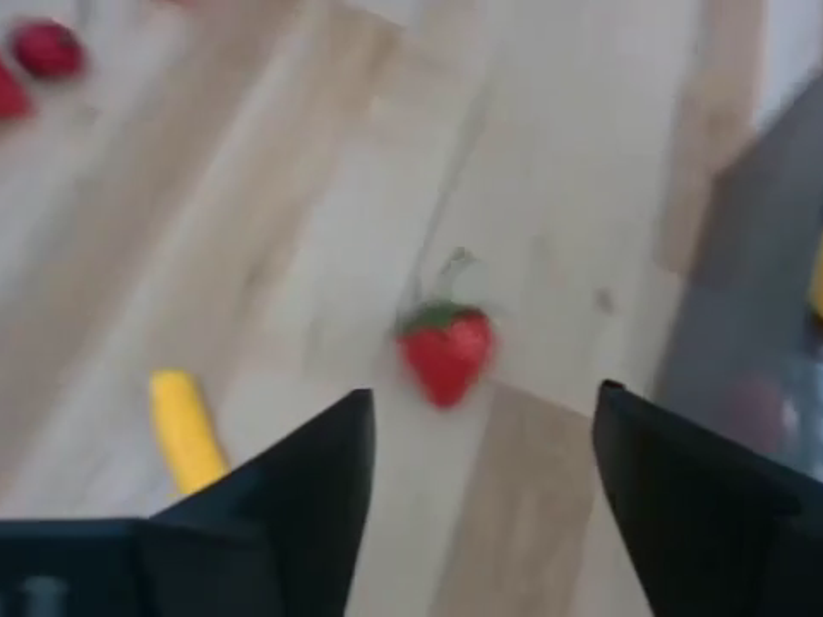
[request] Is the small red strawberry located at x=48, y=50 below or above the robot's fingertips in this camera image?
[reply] The small red strawberry located at x=48, y=50 appears above the robot's fingertips in the camera image.
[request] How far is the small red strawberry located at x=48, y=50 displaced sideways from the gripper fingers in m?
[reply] The side-to-side move that centers the gripper on the small red strawberry located at x=48, y=50 is 0.151m to the left.
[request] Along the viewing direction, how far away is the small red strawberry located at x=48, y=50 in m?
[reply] Judging by eye, the small red strawberry located at x=48, y=50 is 0.202m from the camera.
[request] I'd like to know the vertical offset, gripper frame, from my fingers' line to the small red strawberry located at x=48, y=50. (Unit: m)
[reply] In the end effector frame, the vertical misalignment between the approach axis and the small red strawberry located at x=48, y=50 is 0.078m up.
